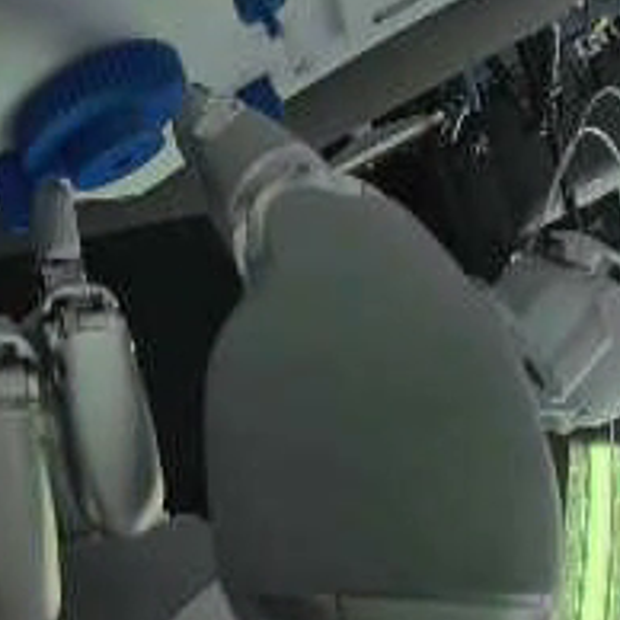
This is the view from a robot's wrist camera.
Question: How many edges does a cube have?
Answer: A cube has twelve edges.

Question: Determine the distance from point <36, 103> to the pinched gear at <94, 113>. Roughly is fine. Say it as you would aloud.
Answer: two centimetres

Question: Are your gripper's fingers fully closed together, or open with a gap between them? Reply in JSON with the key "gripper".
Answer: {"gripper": "open"}

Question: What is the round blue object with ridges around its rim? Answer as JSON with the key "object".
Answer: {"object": "gear"}

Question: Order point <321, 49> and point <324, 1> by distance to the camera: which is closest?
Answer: point <324, 1>

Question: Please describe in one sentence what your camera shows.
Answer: A grey robotic hand with jointed fingers holds a blue toothed wheel near a pale surface, with dark clutter and cables in the background.

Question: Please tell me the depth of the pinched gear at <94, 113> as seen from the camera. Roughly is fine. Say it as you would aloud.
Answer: eleven centimetres

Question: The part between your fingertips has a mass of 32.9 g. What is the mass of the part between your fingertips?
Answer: 32.9 g

